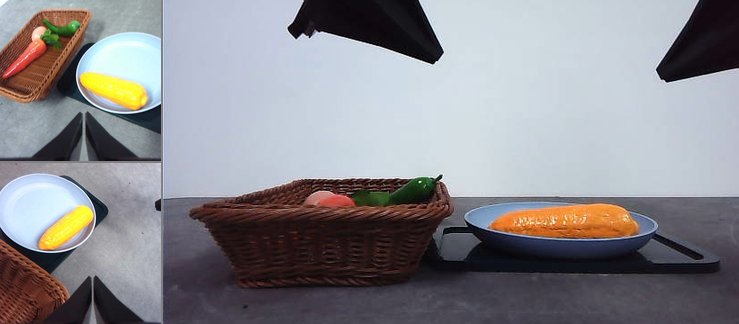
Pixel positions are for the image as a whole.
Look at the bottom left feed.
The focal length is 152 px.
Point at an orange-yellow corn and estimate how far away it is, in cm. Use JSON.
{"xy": [66, 227], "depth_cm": 30.0}
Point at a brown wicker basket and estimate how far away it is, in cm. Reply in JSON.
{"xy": [12, 290], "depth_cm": 25.2}
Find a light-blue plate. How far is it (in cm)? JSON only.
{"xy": [33, 203], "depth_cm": 35.1}
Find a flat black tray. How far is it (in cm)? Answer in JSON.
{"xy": [100, 210], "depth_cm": 40.5}
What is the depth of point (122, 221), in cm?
41.3
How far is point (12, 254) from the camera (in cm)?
22.9
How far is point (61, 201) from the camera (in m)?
0.378
